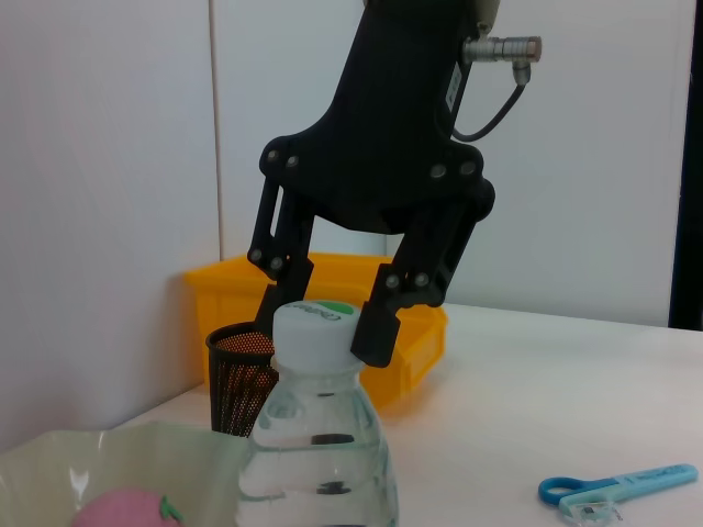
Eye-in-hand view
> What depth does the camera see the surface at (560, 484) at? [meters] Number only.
0.47
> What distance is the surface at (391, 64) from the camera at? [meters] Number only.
0.24
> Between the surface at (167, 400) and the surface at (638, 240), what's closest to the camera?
surface at (167, 400)
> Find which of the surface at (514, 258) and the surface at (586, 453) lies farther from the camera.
surface at (514, 258)
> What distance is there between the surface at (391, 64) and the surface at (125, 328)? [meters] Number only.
0.42
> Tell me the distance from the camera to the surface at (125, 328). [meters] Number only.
0.58
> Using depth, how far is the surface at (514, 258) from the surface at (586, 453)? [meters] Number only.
0.46
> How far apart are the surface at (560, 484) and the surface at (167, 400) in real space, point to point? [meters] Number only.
0.36
